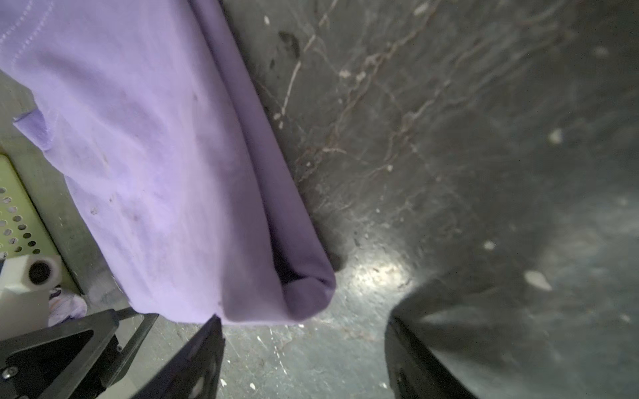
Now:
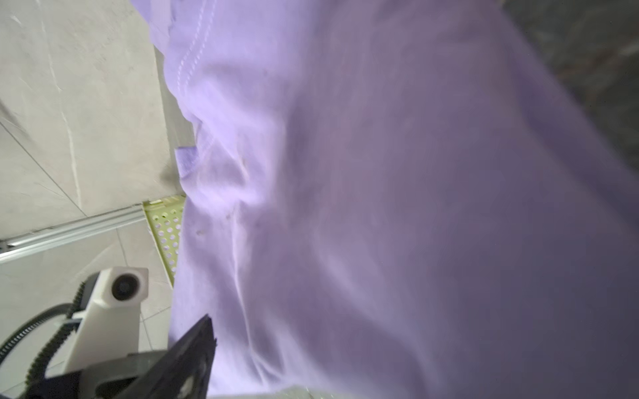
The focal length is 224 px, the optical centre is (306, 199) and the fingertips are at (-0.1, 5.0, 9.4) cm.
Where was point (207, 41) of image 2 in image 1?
[45, 27]
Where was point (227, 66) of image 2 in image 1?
[76, 68]
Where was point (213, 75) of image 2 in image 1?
[55, 71]
